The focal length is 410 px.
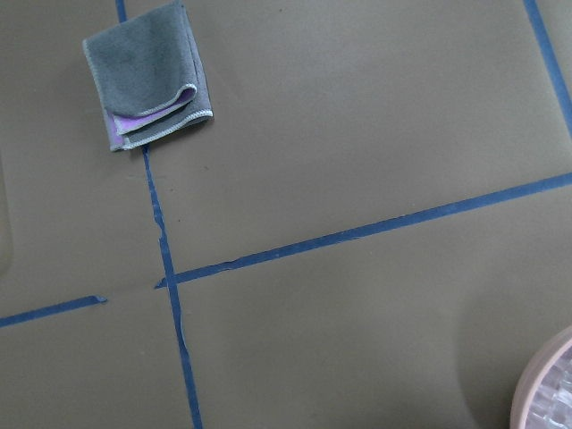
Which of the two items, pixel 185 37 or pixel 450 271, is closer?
pixel 450 271

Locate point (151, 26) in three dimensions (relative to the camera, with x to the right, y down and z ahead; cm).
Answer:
(-14.3, -19.7, 43.4)

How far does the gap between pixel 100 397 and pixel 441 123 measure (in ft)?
1.42

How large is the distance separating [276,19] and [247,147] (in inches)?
5.40

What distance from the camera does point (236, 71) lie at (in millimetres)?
431

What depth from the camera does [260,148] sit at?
1.369ft

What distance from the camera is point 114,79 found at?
1.444 ft

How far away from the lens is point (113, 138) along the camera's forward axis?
1.455 ft

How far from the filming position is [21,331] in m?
0.45

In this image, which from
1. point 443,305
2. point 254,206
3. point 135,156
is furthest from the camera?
point 135,156

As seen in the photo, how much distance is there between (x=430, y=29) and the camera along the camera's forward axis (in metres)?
0.40

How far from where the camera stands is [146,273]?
427mm

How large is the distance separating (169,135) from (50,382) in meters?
0.29

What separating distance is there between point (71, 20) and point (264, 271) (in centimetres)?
36.8

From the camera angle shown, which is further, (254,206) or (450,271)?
(254,206)

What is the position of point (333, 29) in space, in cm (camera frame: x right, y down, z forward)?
(4.7, -18.5, 41.6)

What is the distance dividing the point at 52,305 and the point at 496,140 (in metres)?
0.48

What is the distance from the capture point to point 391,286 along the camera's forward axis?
14.96 inches

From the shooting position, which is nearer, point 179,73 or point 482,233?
point 482,233

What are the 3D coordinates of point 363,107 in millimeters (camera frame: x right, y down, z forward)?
(74, -103, 402)

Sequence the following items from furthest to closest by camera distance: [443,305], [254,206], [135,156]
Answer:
[135,156] > [254,206] > [443,305]

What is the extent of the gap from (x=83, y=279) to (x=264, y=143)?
0.789ft

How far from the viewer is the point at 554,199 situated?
1.188 feet
